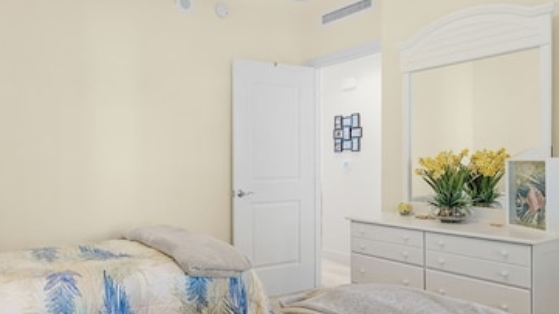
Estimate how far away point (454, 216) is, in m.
2.889
